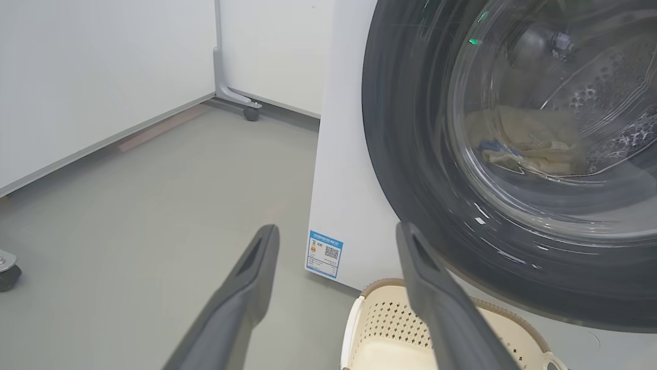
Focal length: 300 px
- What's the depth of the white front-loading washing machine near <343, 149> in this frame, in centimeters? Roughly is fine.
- 42 centimeters
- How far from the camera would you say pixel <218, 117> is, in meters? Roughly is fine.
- 1.05 meters
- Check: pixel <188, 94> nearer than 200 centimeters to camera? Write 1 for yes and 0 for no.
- 1
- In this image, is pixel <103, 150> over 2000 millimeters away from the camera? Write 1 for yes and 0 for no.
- 0
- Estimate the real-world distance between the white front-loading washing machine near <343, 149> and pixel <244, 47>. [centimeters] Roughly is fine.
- 81 centimeters
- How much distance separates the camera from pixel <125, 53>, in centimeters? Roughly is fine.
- 76 centimeters
